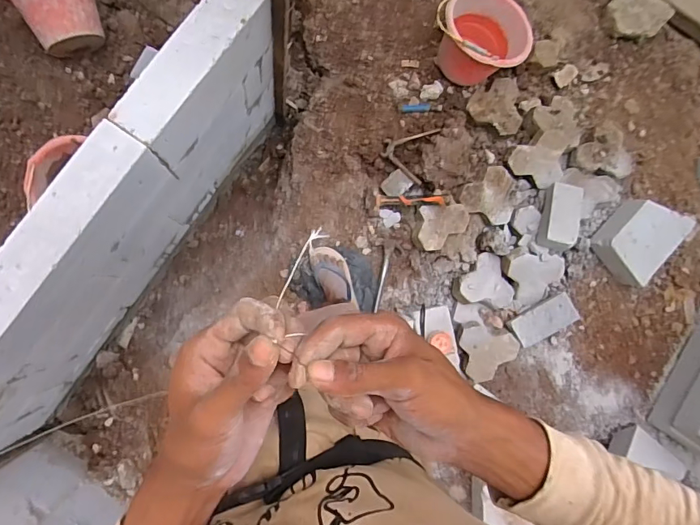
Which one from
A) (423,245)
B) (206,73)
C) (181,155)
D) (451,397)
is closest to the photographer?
(451,397)

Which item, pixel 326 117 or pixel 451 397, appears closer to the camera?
pixel 451 397

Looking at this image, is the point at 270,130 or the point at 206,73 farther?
the point at 270,130

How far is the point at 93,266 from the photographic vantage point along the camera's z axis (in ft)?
3.358

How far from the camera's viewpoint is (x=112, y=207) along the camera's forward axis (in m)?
0.916

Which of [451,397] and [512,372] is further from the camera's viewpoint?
[512,372]

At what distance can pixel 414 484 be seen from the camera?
327 mm

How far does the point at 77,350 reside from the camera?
1.261 m

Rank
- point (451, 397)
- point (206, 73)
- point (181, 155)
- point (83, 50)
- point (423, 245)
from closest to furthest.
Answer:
1. point (451, 397)
2. point (206, 73)
3. point (181, 155)
4. point (423, 245)
5. point (83, 50)

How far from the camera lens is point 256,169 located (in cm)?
166.0

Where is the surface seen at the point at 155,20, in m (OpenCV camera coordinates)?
(-0.710, -0.881, 1.648)

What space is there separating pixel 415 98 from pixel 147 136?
939 millimetres

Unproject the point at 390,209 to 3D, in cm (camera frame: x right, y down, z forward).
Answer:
(13.6, -17.7, 150.9)

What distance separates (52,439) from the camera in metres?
1.416

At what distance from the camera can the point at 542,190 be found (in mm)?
1533

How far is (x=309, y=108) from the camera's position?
1.579 meters

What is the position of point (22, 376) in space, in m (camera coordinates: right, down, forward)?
(-0.751, 0.261, 1.037)

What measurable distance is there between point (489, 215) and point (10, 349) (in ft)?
4.345

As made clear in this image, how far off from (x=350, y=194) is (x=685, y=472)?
139.6 cm

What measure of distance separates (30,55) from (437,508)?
1889mm

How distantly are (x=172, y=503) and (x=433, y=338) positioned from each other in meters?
1.182

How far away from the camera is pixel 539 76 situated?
163.9 centimetres

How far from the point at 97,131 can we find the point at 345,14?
1.067m
